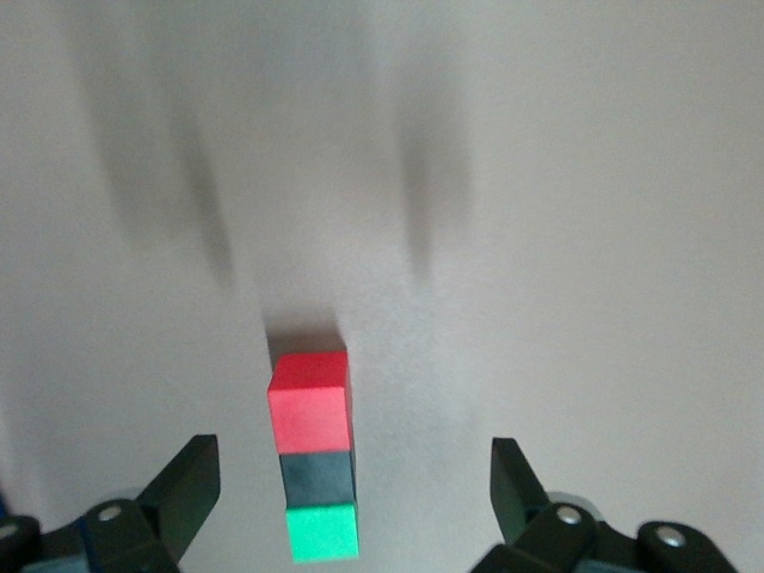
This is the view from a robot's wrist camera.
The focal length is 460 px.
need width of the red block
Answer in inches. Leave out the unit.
1.2

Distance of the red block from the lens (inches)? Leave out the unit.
6.8

